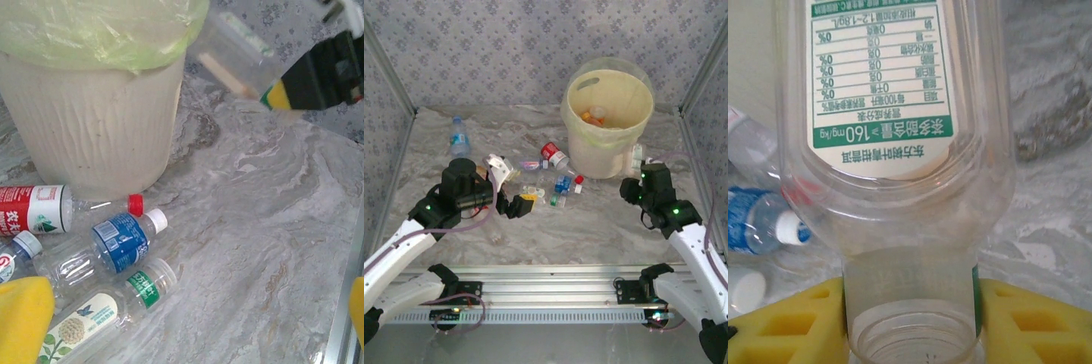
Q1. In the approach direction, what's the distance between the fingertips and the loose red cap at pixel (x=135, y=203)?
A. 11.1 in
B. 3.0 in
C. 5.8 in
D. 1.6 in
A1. A

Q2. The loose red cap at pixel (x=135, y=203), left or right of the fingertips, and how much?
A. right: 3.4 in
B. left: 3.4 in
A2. B

